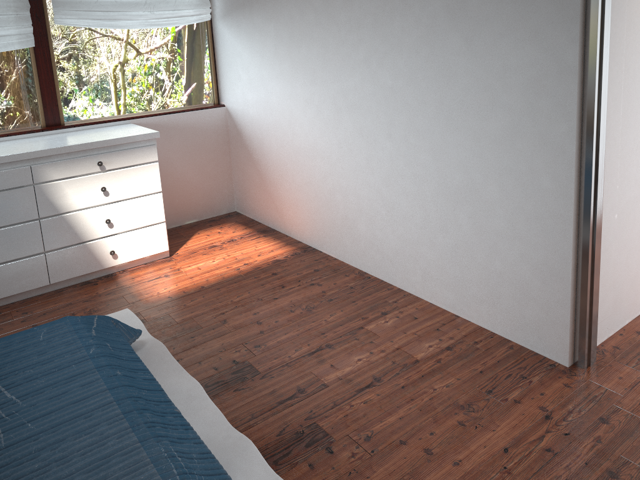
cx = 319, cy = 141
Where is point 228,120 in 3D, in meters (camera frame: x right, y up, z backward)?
(-0.76, 0.17, -4.52)

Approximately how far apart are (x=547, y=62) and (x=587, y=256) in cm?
80

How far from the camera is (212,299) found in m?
3.11

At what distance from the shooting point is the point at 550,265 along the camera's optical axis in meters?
2.31

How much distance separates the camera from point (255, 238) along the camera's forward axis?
13.2 ft

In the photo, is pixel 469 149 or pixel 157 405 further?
pixel 469 149

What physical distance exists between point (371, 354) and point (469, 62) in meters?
1.40

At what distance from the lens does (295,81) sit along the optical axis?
3633 millimetres

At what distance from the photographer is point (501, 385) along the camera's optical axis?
223 cm

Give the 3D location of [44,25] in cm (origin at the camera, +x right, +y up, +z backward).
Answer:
(-190, 80, -375)

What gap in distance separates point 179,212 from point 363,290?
6.21ft

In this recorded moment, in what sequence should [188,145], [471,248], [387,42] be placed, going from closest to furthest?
[471,248] → [387,42] → [188,145]

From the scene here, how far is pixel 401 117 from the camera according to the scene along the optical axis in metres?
2.88

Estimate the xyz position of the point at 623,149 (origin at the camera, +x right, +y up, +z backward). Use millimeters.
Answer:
(1322, -35, -2376)

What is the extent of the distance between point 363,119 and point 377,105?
0.52ft

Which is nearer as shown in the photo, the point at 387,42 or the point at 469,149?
the point at 469,149

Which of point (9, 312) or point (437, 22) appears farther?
point (9, 312)

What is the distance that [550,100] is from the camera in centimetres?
218

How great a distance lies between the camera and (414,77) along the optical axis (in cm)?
276

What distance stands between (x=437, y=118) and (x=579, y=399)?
1.32 metres

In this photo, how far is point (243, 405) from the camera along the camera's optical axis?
2.20 meters

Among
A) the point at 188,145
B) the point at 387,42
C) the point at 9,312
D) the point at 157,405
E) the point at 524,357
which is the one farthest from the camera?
the point at 188,145

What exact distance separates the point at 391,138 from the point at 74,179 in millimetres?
1926
